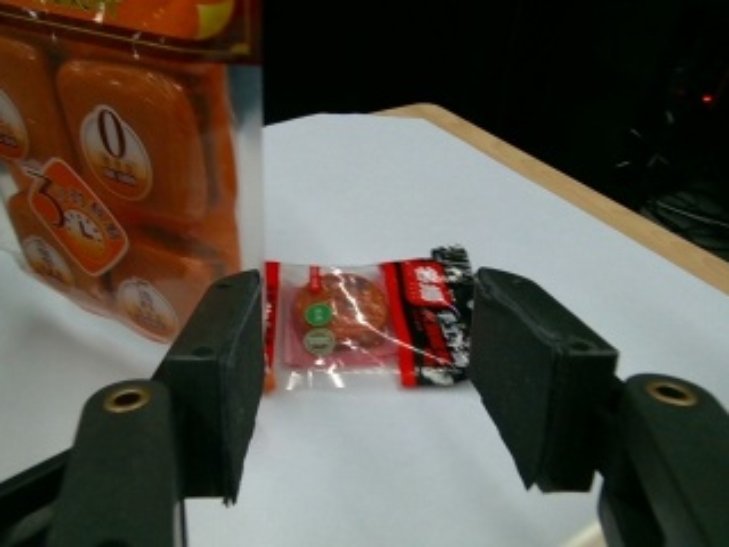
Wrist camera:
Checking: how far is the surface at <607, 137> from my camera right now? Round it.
153 centimetres
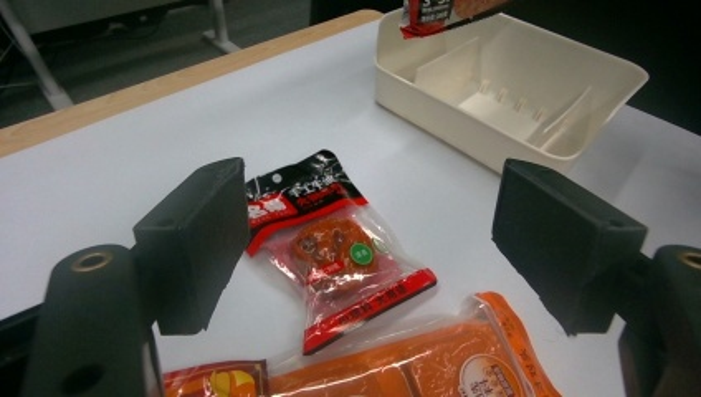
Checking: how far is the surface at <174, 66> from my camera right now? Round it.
162 centimetres
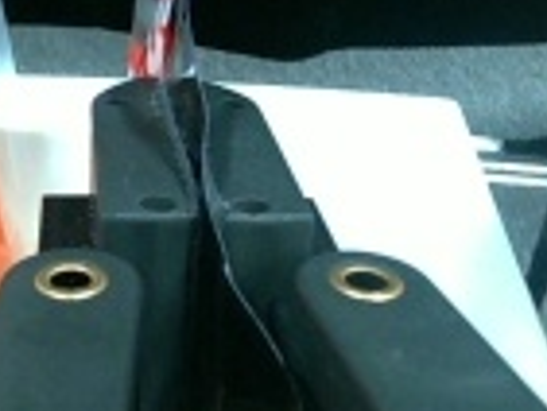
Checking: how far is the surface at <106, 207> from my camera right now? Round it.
9 centimetres
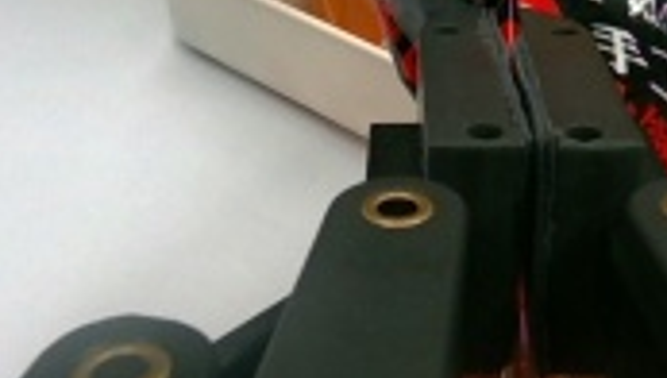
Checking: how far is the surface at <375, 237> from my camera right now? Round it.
7 centimetres
